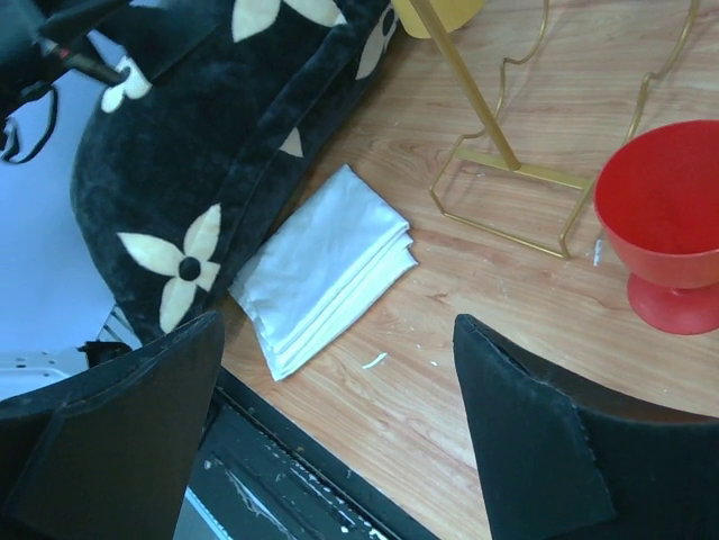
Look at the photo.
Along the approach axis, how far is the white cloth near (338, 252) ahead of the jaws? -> Moving straight along its axis, the tool tip reaches the level of the white cloth near (338, 252) after 292mm.
